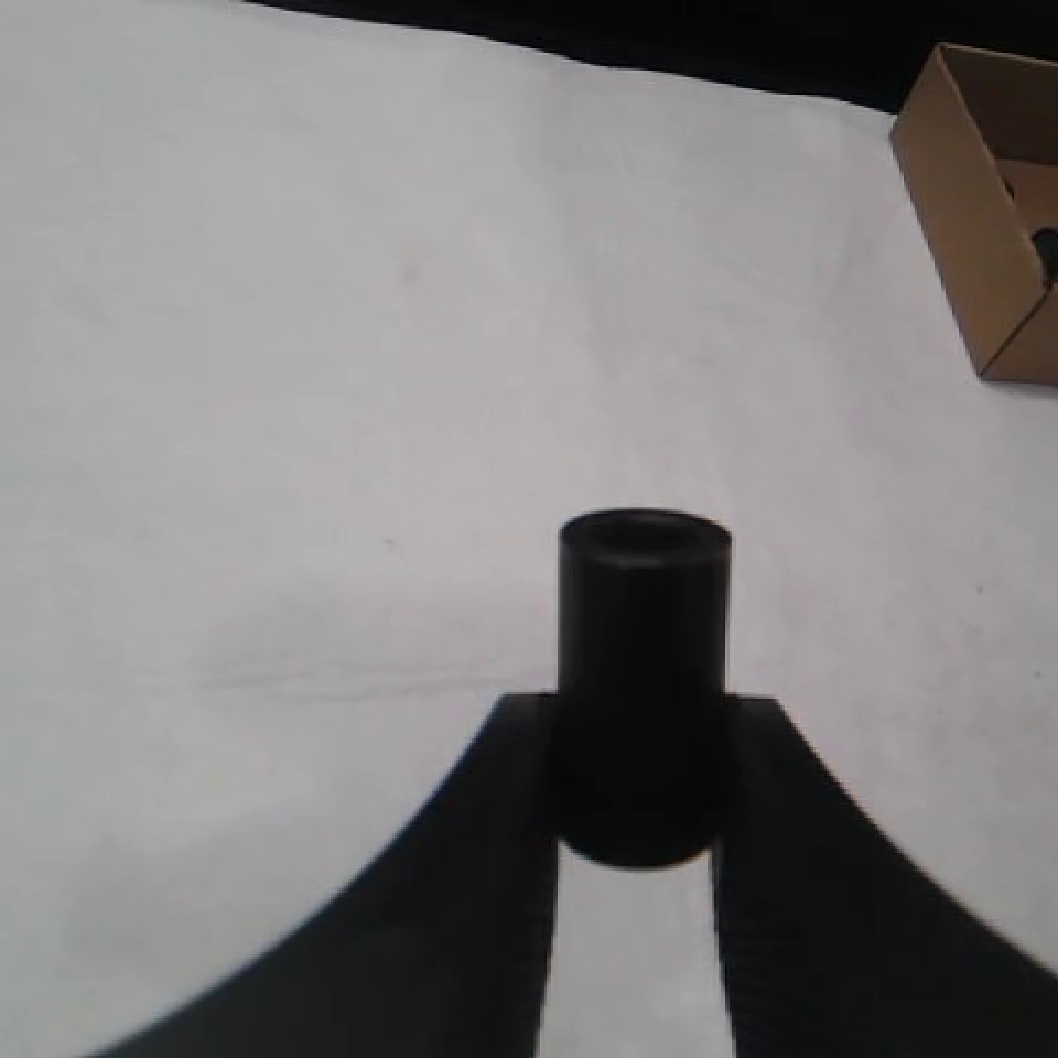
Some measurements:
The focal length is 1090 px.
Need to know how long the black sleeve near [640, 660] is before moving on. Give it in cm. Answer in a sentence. The span of the black sleeve near [640, 660] along its longest direction is 3.9 cm.
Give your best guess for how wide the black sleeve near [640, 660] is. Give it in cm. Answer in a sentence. The estimated width of the black sleeve near [640, 660] is 1.7 cm.
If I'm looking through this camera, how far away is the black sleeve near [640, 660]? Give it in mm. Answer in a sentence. In this image, the depth of the black sleeve near [640, 660] is roughly 108 mm.
